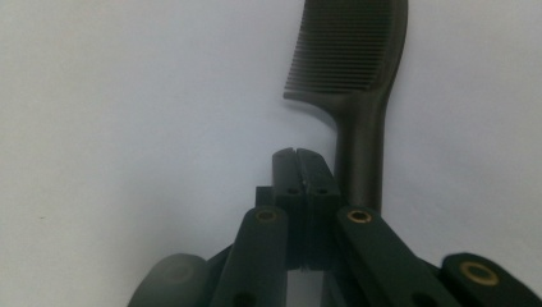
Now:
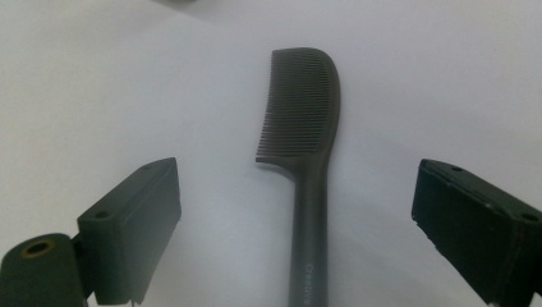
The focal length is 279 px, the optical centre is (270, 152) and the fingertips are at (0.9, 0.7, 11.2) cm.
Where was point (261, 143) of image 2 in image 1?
[291, 74]
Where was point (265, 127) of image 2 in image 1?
[297, 51]
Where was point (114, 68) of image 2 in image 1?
out of view
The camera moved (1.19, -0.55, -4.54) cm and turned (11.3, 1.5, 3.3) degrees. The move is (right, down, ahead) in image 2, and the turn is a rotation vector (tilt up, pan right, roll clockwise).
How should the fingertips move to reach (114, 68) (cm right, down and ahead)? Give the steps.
In image 1: out of view, so can't triangulate
Estimated depth ≈ 23.9 cm
Right of the camera ≈ -13.5 cm
Down from the camera ≈ -7.3 cm
From the fingertips = (right, down, depth) - fingertips = (-13.5, -7.3, 23.9) - (0.9, 0.7, 11.2) = (-14.4, -8.0, 12.7) cm
Between the fingers? no
